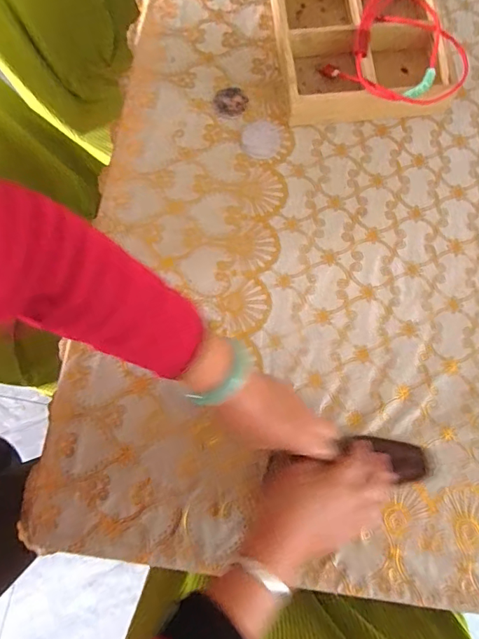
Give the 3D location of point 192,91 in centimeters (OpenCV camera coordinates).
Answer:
(-6.1, -29.8, 57.5)

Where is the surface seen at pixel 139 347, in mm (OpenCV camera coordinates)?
(-72, 20, 320)

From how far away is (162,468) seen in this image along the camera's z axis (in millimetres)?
469

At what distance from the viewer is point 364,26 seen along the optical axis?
528 mm

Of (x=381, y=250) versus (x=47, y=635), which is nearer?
(x=381, y=250)

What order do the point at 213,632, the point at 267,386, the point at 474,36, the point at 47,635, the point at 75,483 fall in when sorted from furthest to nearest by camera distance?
the point at 47,635 → the point at 474,36 → the point at 75,483 → the point at 267,386 → the point at 213,632

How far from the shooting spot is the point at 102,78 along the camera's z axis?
2.900 ft

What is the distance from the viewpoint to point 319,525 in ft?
1.265

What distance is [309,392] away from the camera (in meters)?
0.483

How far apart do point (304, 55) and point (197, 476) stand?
53.2 cm

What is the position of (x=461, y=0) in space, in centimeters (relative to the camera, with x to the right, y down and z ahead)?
(30.9, -44.6, 61.1)

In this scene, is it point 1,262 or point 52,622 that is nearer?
point 1,262

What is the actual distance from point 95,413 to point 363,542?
30.8cm

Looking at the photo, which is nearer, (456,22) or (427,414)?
(427,414)

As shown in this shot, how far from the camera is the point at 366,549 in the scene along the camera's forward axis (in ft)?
1.488

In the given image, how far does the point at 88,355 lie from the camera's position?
49.3 cm

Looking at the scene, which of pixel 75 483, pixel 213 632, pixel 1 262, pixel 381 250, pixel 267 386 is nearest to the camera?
pixel 1 262

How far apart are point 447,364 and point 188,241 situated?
32.4 centimetres

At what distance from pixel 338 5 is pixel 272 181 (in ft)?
0.923

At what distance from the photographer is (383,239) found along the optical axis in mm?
525

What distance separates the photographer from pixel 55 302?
0.933 feet

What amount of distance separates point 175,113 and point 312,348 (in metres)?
0.345

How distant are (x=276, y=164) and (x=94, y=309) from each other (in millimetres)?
346
